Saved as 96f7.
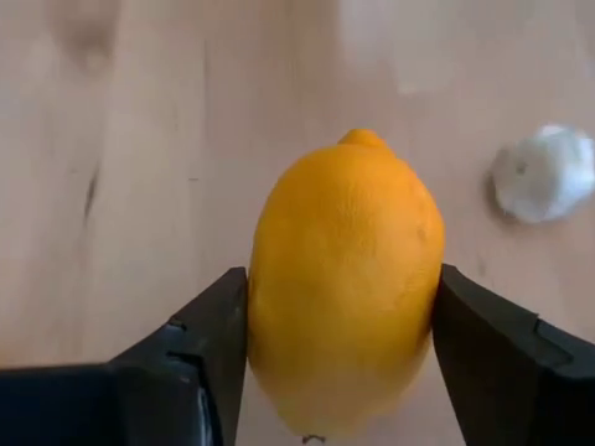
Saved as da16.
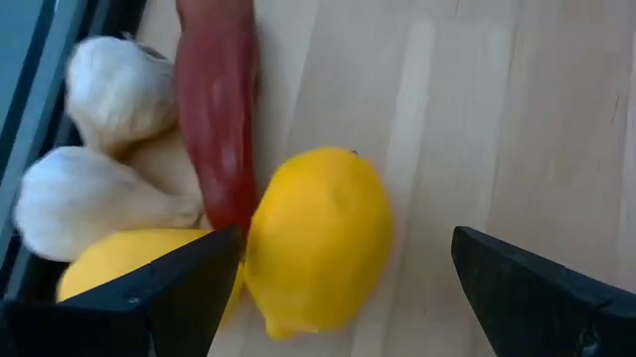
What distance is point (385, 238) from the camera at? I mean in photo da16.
The range from the camera to point (385, 238) is 10.8 cm.

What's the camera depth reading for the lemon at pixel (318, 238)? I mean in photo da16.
The estimated depth of the lemon at pixel (318, 238) from the camera is 9.7 cm.

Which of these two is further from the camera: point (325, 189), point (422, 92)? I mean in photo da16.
Of point (325, 189) and point (422, 92), the one with the larger depth is point (422, 92).

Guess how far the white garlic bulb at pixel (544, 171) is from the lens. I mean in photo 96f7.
In camera coordinates, the white garlic bulb at pixel (544, 171) has a depth of 14.4 cm.

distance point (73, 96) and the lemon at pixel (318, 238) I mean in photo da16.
The Euclidean distance from point (73, 96) to the lemon at pixel (318, 238) measures 11.6 cm.

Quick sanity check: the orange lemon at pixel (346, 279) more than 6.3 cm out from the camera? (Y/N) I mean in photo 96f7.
Y

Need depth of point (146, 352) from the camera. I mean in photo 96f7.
The distance from the camera to point (146, 352) is 6.3 cm.

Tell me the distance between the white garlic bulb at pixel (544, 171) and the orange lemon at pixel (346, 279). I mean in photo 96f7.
The orange lemon at pixel (346, 279) lies at a distance from the white garlic bulb at pixel (544, 171) of about 10.2 cm.

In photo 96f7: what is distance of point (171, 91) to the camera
Measured from the camera, point (171, 91) is 19.7 cm away.

